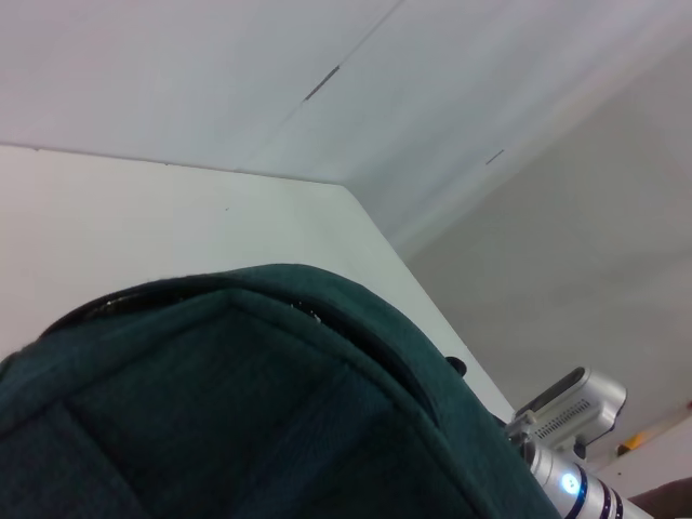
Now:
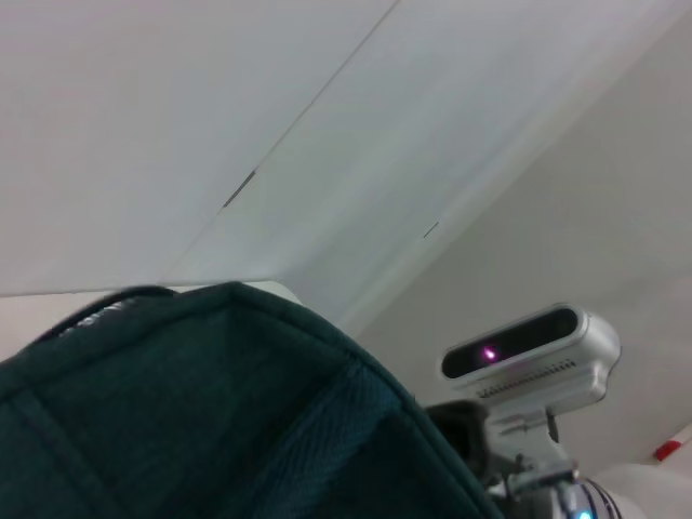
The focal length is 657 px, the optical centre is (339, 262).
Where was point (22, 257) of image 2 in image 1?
[125, 123]
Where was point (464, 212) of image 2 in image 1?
[532, 142]
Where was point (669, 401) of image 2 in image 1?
out of view
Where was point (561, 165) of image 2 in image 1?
[639, 103]
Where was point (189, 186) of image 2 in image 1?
[277, 73]
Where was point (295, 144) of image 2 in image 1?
[379, 43]
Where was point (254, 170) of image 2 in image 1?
[338, 66]
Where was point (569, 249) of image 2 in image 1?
[635, 190]
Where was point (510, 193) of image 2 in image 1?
[582, 127]
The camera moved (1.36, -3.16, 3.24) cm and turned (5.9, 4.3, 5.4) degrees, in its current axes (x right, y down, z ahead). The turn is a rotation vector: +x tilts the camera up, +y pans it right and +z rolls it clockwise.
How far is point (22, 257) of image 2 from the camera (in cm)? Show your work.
Match in image 1: (125, 123)
Lens distortion: small
With the camera's turn undone = (125, 123) rotated by (-5.9, -4.3, -5.4) degrees = (63, 213)
Disparity in y = 213 − 257 = -44 px
Pixels from centre = 213 − 262 = -49 px
Depth = (focal length × move down − pixels from centre × move ahead) / disparity = (657 × (-3.16) − (-49) × 3.24) / (-44) = (-2076.12 − (-158.76)) / (-44) = -1917.36 / (-44) = 43.6 cm
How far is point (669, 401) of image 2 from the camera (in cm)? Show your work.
Match in image 1: out of view, so can't triangulate
Depth ≈ 153.7 cm
